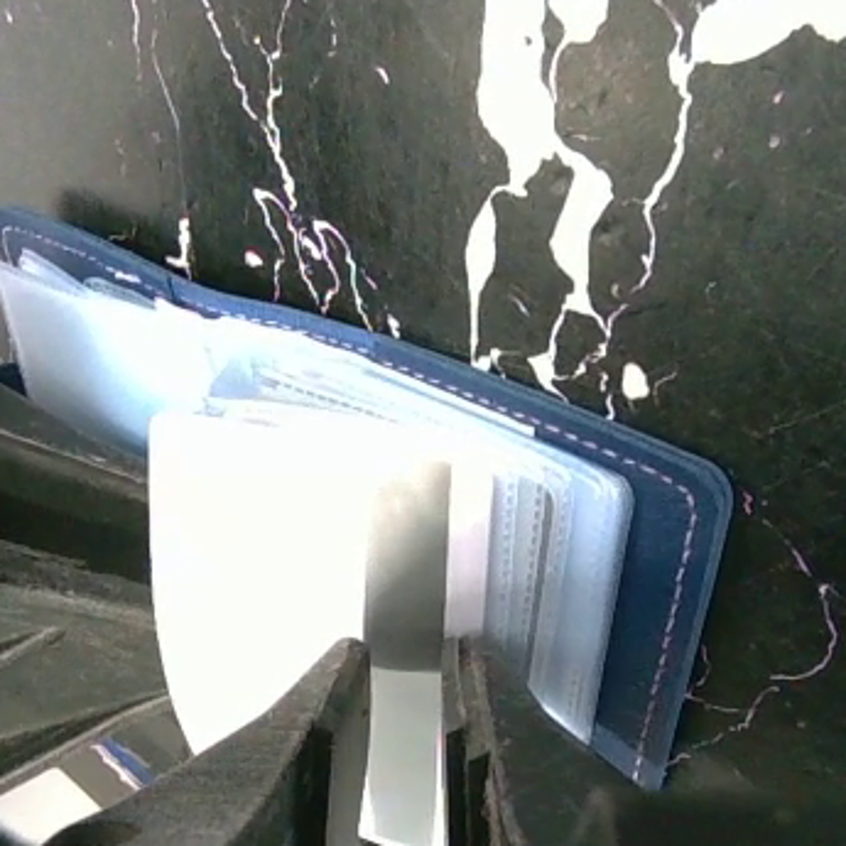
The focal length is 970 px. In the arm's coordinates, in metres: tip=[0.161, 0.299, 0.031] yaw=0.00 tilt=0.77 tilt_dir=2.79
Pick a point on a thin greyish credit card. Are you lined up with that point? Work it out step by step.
Thin greyish credit card: at (408, 560)
Where the gripper would land if it went straight down: (421, 640)
Offset right in the picture ≈ -0.003 m
Offset up in the picture ≈ 0.014 m
Picture right, in the arm's axes = (cos(yaw), sin(yaw)) = (cos(0.00), sin(0.00)) = (1.000, 0.000)
Picture up, in the arm's axes = (-sin(yaw), cos(yaw)) = (0.000, 1.000)
Move = offset right × picture right + offset up × picture up = -0.003 × (1.000, 0.000) + 0.014 × (0.000, 1.000) = (-0.003, 0.014) m
Goal = tip + move = (0.161, 0.299) + (-0.003, 0.014) = (0.158, 0.313) m
Distance to move = √((-0.003)² + 0.014²) = 0.014 m
Lined up (within 0.02 m)? 0.014 < 0.02, so yes
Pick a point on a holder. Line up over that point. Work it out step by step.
Holder: at (668, 560)
Where the gripper would land if it went straight down: (421, 640)
Offset right in the picture ≈ 0.033 m
Offset up in the picture ≈ 0.026 m
Picture right, in the arm's axes = (cos(yaw), sin(yaw)) = (cos(0.00), sin(0.00)) = (1.000, 0.000)
Picture up, in the arm's axes = (-sin(yaw), cos(yaw)) = (0.000, 1.000)
Move = offset right × picture right + offset up × picture up = 0.033 × (1.000, 0.000) + 0.026 × (0.000, 1.000) = (0.033, 0.026) m
Goal = tip + move = (0.161, 0.299) + (0.033, 0.026) = (0.194, 0.325) m
Distance to move = √(0.033² + 0.026²) = 0.042 m
Already lined up (within 0.02 m)? 0.042 ≥ 0.02, so no
